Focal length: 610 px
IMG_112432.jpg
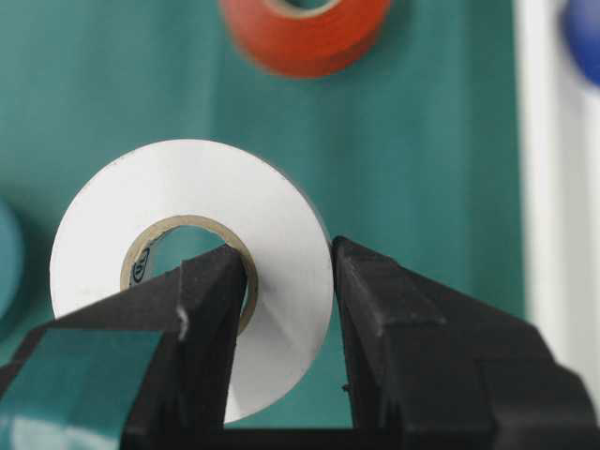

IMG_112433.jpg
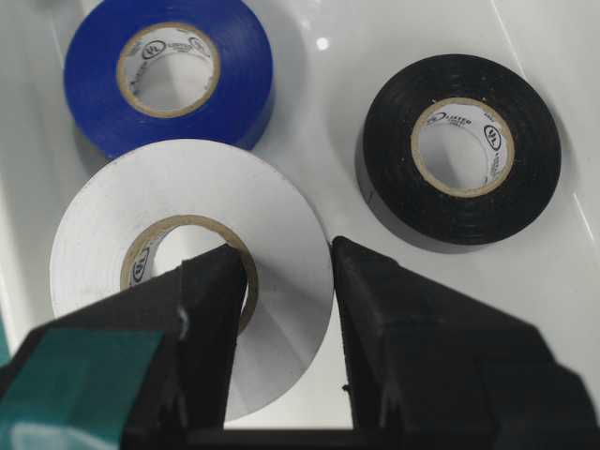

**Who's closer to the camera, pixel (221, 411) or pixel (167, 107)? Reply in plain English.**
In this photo, of pixel (221, 411) and pixel (167, 107), the one closer to the camera is pixel (221, 411).

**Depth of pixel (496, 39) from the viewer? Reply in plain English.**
Along the camera's viewing axis, pixel (496, 39) is 9.6 inches out.

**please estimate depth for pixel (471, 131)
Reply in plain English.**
The range from the camera to pixel (471, 131) is 9.2 inches.

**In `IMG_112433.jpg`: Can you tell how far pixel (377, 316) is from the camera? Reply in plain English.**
Pixel (377, 316) has a depth from the camera of 3.8 inches.

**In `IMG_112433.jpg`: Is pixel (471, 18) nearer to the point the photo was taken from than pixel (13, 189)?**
No.

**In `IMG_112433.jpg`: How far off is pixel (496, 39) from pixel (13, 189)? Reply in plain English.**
Straight-line distance, pixel (13, 189) to pixel (496, 39): 7.4 inches.

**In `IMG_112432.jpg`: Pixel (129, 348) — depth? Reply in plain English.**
Pixel (129, 348) is at a depth of 3.2 inches.

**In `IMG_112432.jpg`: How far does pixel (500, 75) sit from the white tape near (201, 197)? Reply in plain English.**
From the white tape near (201, 197) to pixel (500, 75) it is 7.1 inches.

